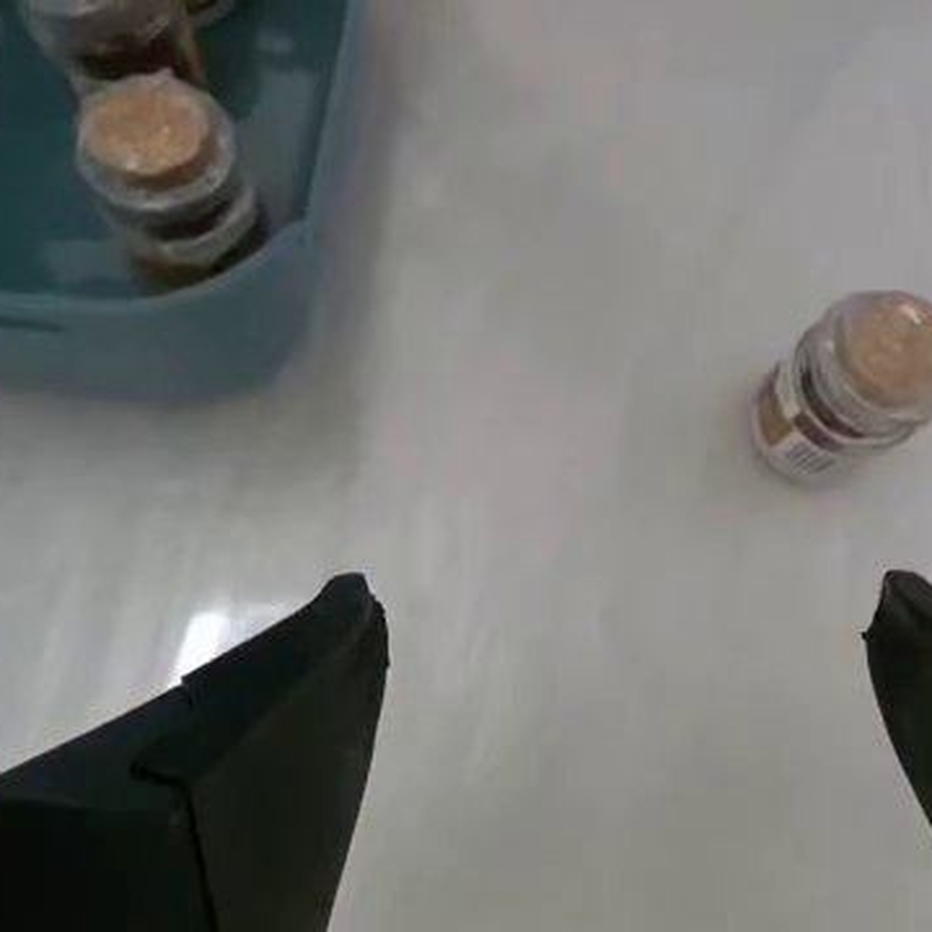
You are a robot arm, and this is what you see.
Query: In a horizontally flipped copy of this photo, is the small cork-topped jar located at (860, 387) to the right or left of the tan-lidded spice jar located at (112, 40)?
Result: Left.
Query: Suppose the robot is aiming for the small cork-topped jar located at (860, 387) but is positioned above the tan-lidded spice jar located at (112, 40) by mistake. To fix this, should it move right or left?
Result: Right.
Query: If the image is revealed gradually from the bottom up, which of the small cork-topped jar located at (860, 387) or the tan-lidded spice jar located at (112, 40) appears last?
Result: The tan-lidded spice jar.
